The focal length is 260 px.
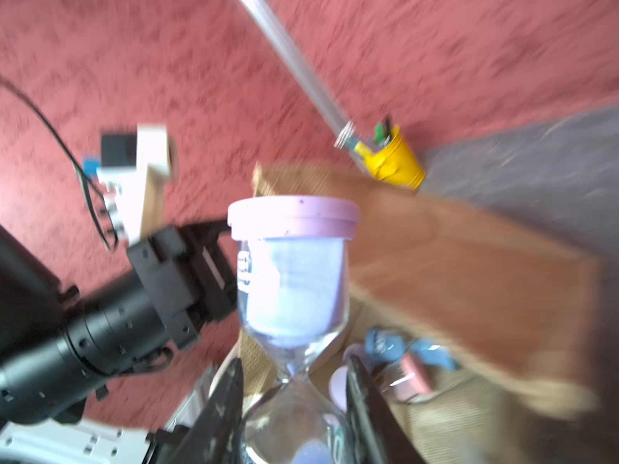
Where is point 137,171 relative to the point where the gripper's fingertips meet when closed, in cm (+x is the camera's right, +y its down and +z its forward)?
(-11.0, -8.8, 7.4)

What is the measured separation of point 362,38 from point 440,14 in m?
0.17

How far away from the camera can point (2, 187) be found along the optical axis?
17.52 inches

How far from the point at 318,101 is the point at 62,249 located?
0.72 meters

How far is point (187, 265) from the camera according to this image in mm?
159

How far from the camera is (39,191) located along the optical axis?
1.554ft

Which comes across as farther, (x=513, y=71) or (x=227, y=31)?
(x=227, y=31)

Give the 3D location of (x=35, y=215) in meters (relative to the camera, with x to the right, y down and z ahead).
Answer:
(-0.549, -0.030, 0.473)

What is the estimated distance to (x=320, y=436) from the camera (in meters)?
0.07

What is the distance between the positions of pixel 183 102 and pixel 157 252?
0.59 metres

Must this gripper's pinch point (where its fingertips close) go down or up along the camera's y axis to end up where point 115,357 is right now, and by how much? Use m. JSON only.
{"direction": "down", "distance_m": 0.023}

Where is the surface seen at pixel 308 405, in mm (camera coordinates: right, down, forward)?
(-1, 48, 78)

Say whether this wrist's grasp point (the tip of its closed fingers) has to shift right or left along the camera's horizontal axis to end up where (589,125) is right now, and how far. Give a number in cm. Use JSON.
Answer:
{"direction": "right", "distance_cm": 41.4}

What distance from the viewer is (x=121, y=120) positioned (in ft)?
1.76

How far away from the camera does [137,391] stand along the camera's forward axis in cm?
59.9

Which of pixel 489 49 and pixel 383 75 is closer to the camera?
pixel 489 49

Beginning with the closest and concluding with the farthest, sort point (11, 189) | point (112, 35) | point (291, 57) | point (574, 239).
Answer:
point (574, 239) → point (11, 189) → point (112, 35) → point (291, 57)

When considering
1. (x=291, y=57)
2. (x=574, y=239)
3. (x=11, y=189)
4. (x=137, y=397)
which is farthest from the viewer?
(x=291, y=57)

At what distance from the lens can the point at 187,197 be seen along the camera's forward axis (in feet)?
2.02

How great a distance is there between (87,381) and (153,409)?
0.62 m

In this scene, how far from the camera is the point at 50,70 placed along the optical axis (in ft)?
1.54

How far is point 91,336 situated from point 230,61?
0.69 meters

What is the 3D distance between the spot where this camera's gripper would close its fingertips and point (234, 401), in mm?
28

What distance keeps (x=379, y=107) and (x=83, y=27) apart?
688 mm

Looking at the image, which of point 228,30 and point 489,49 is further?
point 228,30

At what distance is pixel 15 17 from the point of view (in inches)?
17.27

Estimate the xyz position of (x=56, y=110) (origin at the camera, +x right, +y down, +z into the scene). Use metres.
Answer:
(-0.513, -0.231, 0.479)
